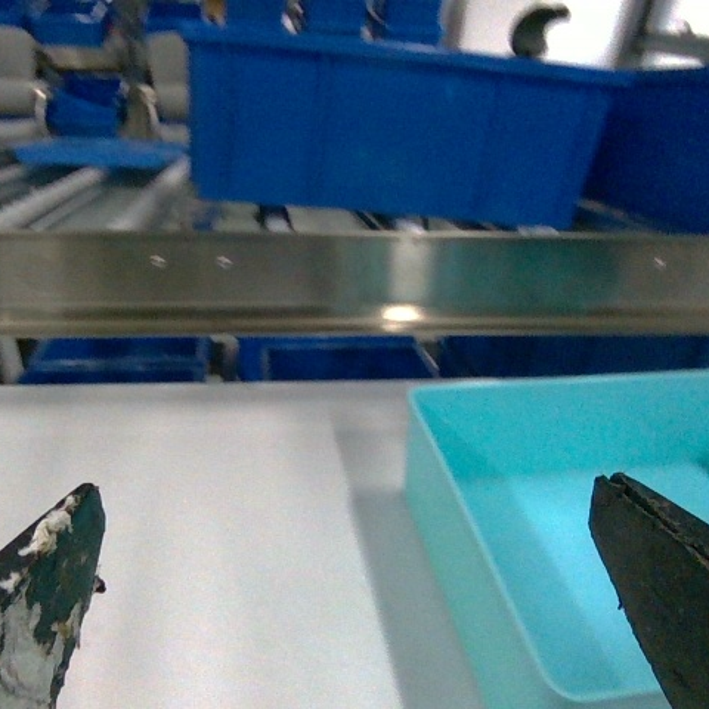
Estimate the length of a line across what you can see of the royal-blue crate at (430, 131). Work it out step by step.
Real span ≈ 44.1 cm
Edges: (191, 110), (596, 146)
Span in pixels = √((596 − 191)² + (146 − 110)²) = 407 px
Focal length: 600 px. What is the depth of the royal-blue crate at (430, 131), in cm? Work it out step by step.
Distance from the camera = focal length × real span / span in pixels = 600 × 44.1 / 407 = 65.0 cm
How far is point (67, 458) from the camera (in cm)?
52.6
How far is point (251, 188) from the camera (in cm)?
66.7
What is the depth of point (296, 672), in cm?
36.8
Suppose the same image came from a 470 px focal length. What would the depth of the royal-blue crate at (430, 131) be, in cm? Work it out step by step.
Distance from the camera = focal length × real span / span in pixels = 470 × 44.1 / 407 = 50.9 cm
